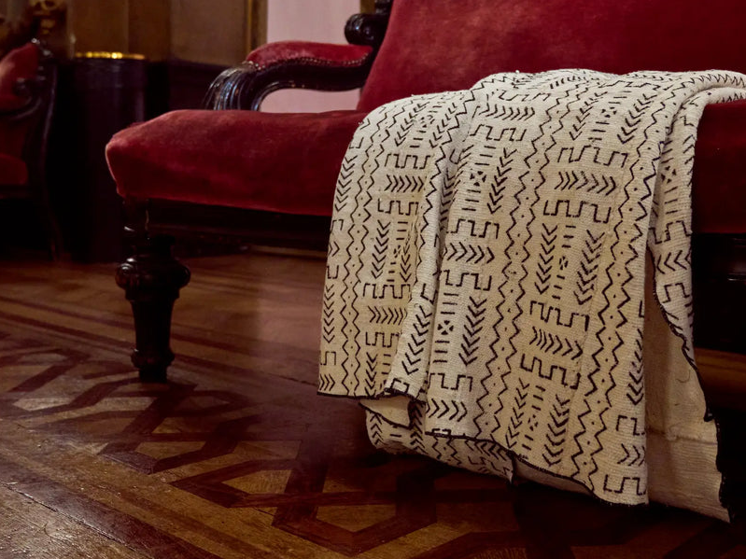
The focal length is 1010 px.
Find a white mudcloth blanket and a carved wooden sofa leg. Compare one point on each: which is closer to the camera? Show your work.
White mudcloth blanket: pixel (528, 282), depth: about 115.5 cm
Carved wooden sofa leg: pixel (151, 294), depth: about 160.6 cm
Compare the depths: 115.5 < 160.6
Closer: white mudcloth blanket
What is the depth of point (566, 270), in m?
1.13
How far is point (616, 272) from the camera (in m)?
1.09
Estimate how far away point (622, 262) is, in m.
1.08
